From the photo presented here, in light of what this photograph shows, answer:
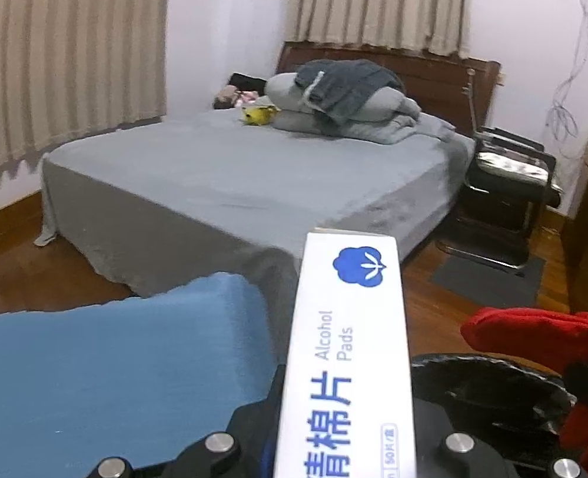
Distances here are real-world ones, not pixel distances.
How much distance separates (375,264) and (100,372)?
366mm

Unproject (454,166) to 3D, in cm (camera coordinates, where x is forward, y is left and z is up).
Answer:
(179.6, -84.9, 41.4)

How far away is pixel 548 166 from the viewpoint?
128.9 cm

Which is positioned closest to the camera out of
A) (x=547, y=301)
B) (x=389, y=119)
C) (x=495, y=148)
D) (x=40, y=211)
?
(x=547, y=301)

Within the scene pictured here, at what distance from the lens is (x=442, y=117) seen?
2.263 metres

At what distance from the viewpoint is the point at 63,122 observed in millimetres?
1985

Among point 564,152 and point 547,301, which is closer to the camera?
point 547,301

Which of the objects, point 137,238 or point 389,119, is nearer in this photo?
point 137,238

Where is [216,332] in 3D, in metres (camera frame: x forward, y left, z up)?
(0.419, 0.095, -0.109)

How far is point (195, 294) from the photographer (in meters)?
0.490

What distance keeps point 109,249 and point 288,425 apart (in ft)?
4.759

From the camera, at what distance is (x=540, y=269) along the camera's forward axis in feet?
5.238

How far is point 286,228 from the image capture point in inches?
31.36

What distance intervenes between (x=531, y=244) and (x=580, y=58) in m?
1.367

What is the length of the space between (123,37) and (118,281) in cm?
184.9

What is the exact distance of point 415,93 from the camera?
2.345m

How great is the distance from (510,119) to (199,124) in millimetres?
1999

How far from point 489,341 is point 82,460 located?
1.137ft

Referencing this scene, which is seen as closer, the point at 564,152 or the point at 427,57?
the point at 564,152

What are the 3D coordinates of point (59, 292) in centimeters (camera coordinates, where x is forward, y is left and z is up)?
(134.1, 103.9, -19.0)

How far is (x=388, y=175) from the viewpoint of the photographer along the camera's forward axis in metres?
1.193

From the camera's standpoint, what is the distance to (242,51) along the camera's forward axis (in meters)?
3.146

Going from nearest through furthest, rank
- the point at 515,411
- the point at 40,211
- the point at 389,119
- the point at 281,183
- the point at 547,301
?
1. the point at 515,411
2. the point at 281,183
3. the point at 547,301
4. the point at 389,119
5. the point at 40,211
